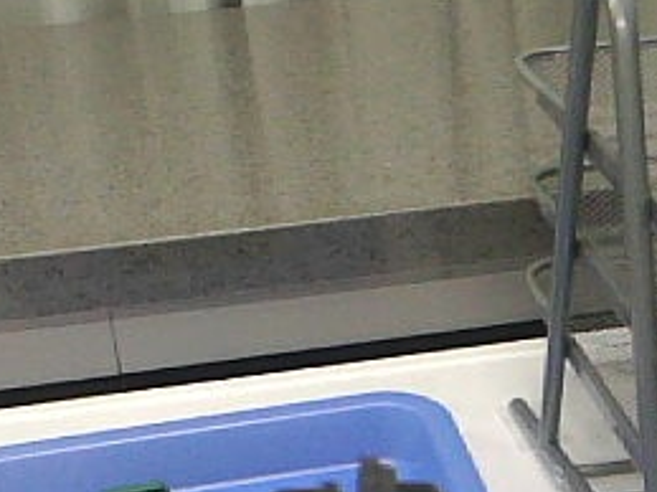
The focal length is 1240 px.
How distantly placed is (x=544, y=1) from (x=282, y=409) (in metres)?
0.656

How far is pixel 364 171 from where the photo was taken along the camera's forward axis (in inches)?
31.13

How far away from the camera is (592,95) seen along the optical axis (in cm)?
51.1

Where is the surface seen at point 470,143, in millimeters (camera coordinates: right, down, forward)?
(94, -68, 821)

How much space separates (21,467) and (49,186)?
0.772 feet

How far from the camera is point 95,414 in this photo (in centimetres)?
72.0

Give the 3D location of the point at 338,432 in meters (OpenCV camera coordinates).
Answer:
(0.005, 0.097, 0.644)

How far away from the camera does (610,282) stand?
0.516m

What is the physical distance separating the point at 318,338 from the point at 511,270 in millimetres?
124

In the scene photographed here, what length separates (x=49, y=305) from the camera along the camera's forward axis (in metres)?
0.719

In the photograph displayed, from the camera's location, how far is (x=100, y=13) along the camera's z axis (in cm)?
123.3

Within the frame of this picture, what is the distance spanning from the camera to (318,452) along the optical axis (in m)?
0.644

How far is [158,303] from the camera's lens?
2.387ft

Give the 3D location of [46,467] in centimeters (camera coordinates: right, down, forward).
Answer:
(-14.1, 11.2, 62.6)

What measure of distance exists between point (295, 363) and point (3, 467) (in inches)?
7.92

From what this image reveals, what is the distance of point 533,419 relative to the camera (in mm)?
657
